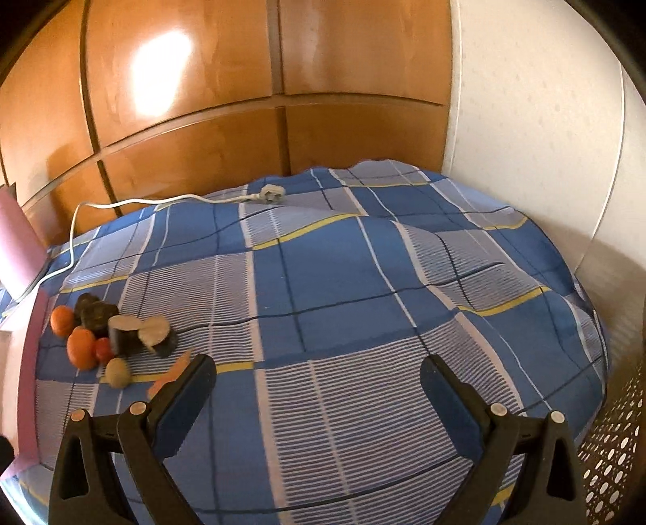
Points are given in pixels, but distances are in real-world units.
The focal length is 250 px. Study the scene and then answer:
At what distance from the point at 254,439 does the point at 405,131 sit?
0.57 m

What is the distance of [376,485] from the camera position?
10.5cm

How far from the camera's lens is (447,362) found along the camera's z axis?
165mm

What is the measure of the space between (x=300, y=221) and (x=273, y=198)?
0.327 ft

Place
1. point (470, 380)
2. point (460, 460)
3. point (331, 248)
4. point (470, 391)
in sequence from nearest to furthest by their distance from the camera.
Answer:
point (470, 391), point (460, 460), point (470, 380), point (331, 248)

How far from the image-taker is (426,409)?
0.14 meters

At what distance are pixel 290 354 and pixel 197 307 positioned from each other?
0.352ft

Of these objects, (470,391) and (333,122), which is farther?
(333,122)

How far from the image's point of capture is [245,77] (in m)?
0.31

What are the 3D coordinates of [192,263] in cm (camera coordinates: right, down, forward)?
(-14.9, -2.2, 26.9)

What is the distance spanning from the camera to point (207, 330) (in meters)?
0.20

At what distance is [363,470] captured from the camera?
113mm

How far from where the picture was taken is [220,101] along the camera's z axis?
32.7 cm

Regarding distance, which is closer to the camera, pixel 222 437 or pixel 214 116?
pixel 222 437

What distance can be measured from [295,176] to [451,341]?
399 mm

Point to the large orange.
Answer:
(82, 348)

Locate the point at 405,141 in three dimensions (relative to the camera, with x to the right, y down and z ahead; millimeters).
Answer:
(191, -308, 456)

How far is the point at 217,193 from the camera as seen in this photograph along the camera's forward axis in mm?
414
